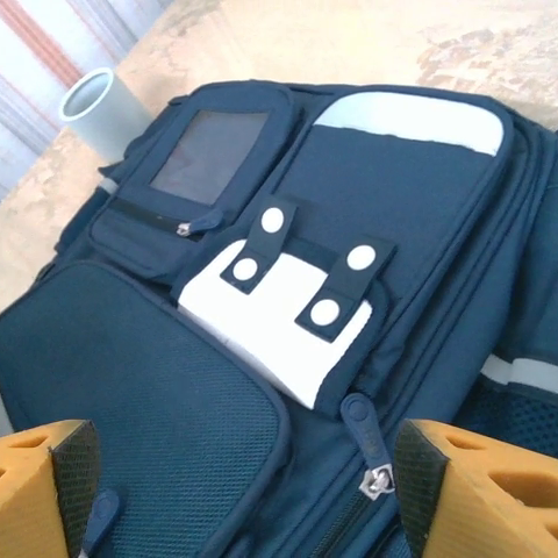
The gap from the gripper tips to the zip at pixel 192,229 is around 20.9 centimeters.
